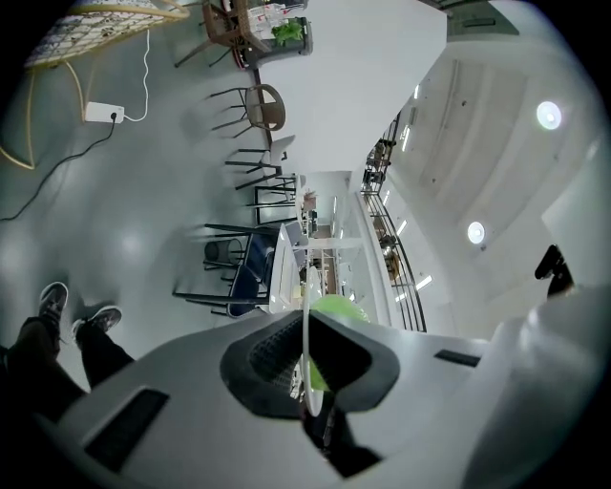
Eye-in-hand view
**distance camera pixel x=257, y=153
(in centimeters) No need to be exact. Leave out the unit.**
229

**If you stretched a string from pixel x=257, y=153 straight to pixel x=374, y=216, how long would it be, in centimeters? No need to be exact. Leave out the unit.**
431

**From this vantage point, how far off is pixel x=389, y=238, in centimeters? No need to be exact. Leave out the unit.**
457

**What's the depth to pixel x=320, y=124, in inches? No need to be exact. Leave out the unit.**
95

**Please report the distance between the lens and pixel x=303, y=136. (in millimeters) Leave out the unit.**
2619

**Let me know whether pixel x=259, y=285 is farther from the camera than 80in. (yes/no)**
no

